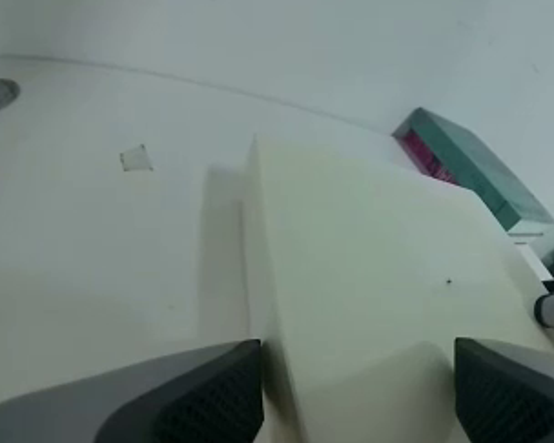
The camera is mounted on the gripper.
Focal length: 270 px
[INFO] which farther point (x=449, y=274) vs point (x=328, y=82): Point (x=328, y=82).
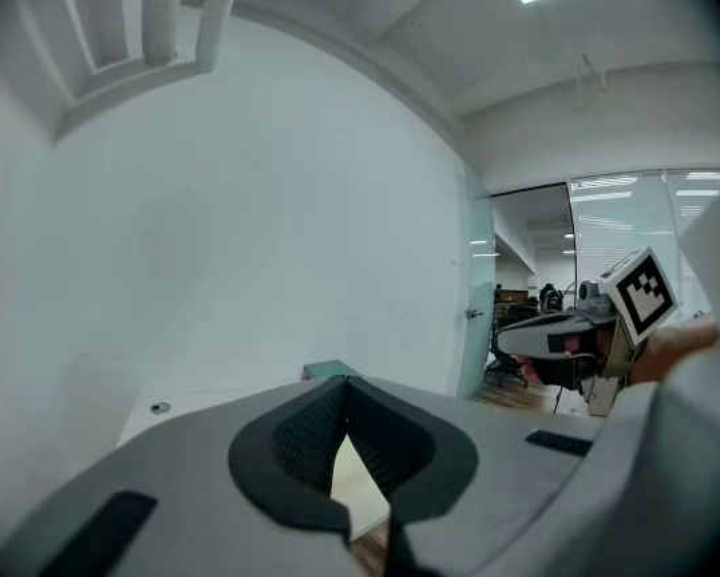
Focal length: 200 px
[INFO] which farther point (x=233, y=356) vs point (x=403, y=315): Point (x=403, y=315).
